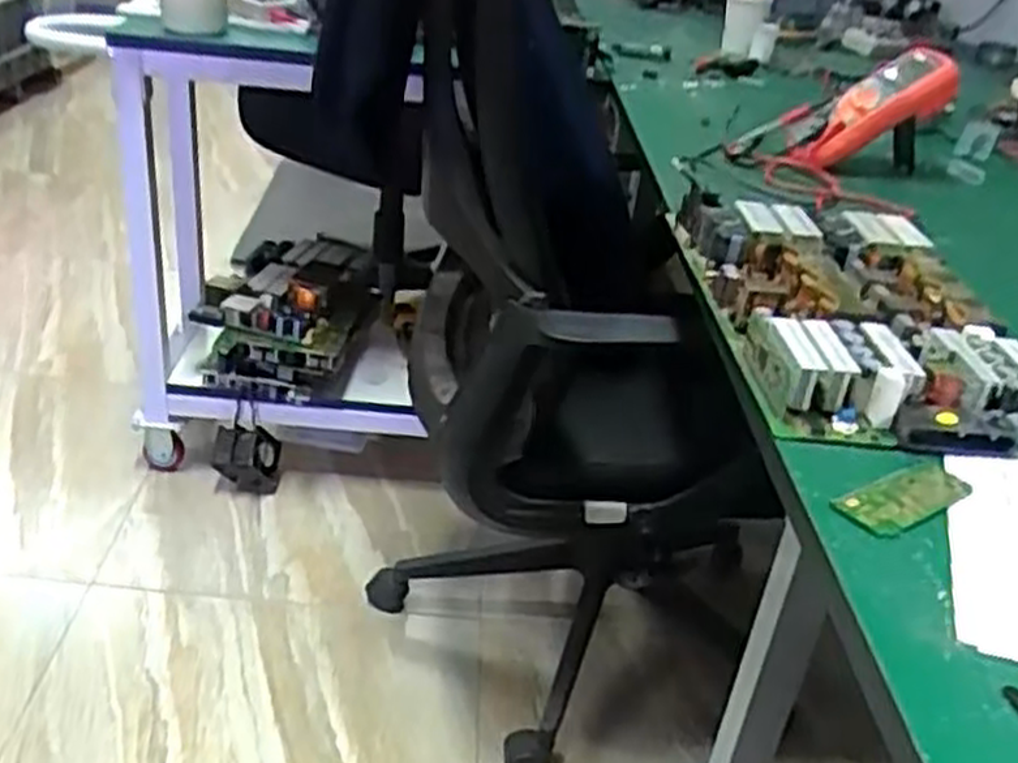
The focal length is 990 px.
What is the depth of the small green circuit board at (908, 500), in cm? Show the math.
Opposite edges: (830, 505), (970, 487)
Physical span ≈ 7.7 cm
Span in pixels = √((970 − 830)² + (505 − 487)²) = 141 px
Distance = focal length × physical span ÷ span in pixels = 990 × 7.7 ÷ 141 = 54.1 cm
